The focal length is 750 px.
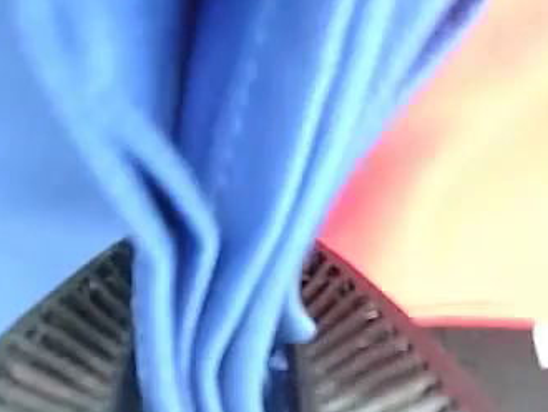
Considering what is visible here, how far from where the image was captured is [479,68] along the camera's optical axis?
156 mm

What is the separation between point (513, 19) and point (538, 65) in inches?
0.43

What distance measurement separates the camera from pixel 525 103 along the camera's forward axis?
159mm

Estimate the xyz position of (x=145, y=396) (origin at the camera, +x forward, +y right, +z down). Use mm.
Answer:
(97, -16, 24)

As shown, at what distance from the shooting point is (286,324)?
0.325 ft

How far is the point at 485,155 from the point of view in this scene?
0.16 m

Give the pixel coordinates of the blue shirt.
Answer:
(67,47)

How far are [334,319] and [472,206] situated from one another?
0.238ft

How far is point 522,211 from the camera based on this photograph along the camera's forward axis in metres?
0.17

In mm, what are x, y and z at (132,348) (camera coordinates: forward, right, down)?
(98, -18, 18)

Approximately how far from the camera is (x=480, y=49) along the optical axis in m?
0.16

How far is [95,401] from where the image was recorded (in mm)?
89

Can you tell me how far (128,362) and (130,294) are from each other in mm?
11

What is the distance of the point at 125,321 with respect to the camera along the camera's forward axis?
10.1cm
